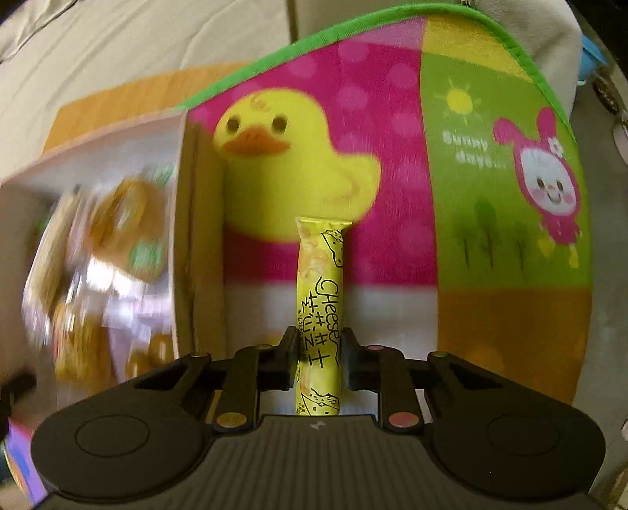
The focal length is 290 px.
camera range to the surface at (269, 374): 8.8 cm.
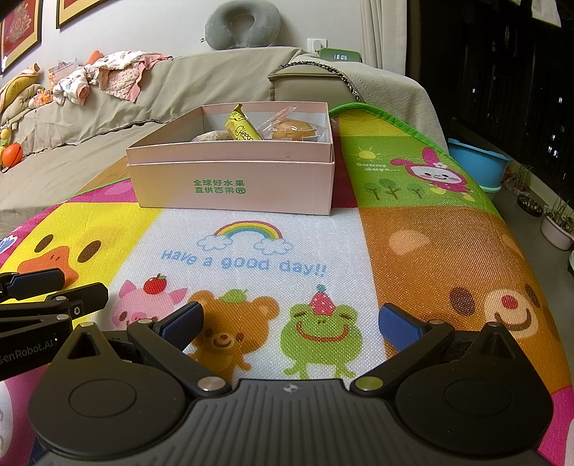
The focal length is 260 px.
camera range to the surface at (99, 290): 11.9 cm.
